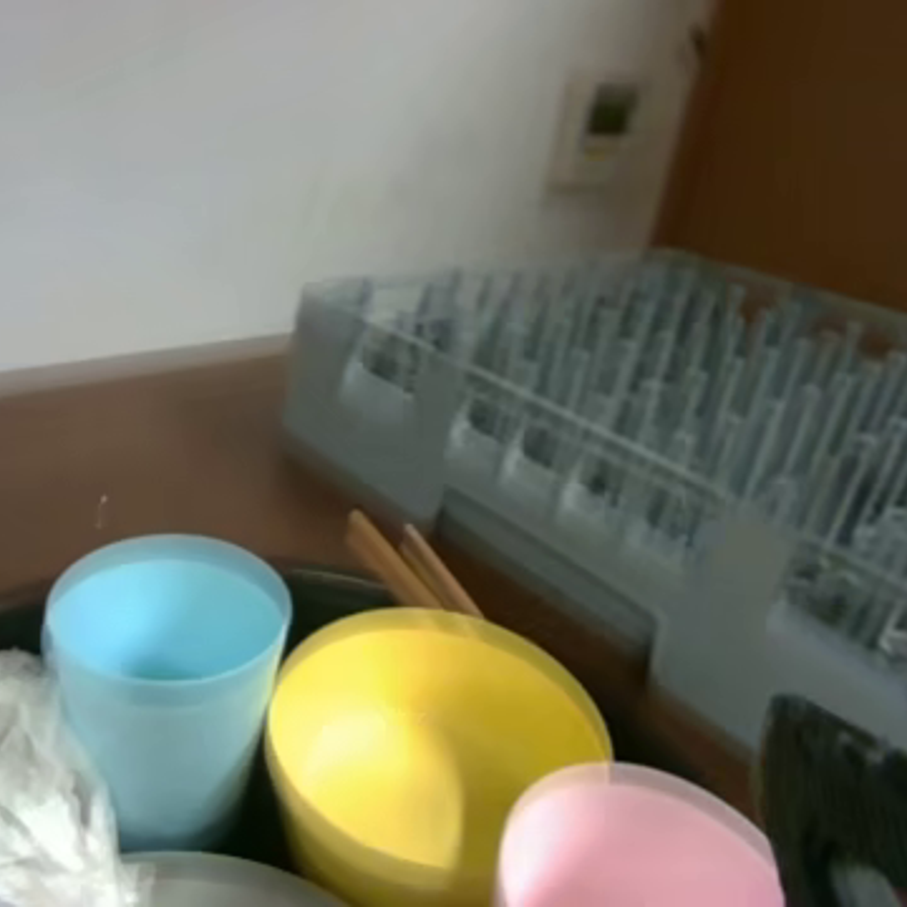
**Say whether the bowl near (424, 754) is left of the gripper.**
no

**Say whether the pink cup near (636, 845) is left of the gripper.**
no

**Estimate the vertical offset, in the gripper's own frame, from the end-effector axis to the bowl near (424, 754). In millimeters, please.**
178mm down

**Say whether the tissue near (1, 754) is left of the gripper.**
yes

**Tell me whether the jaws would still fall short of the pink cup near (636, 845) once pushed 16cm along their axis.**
no

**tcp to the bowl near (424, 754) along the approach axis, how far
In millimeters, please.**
169mm

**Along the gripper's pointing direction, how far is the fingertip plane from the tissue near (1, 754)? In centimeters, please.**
11.0cm

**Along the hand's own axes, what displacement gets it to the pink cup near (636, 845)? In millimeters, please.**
75mm right, 122mm down, 83mm forward

